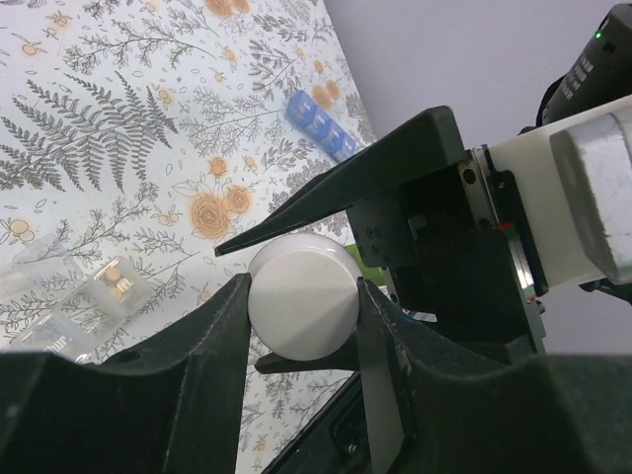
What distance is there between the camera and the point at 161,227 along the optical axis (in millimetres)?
334

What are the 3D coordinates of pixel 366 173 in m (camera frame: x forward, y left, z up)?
(0.155, -0.023, 0.027)

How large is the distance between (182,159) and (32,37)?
141 millimetres

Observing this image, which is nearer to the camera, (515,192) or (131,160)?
(515,192)

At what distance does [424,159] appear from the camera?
138 mm

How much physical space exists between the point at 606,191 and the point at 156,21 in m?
0.414

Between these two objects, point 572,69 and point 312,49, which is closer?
point 572,69

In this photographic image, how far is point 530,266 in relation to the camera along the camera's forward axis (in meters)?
0.146

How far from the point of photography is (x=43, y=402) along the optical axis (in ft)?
0.122

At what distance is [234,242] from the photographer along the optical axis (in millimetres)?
184

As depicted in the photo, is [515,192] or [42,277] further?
[42,277]

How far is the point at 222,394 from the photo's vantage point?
3.80 inches

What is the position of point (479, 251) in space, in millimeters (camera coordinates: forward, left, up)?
(149, -66, -4)

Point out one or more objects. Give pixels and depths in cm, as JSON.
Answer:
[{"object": "blue pill-box strip", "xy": [321, 123], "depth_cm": 50.4}, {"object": "white cap", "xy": [301, 308], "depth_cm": 13.1}]

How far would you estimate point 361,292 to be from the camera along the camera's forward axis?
0.130m

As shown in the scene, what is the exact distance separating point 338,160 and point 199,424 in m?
0.491

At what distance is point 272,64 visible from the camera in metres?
0.492

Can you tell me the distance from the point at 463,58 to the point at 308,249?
1.840ft
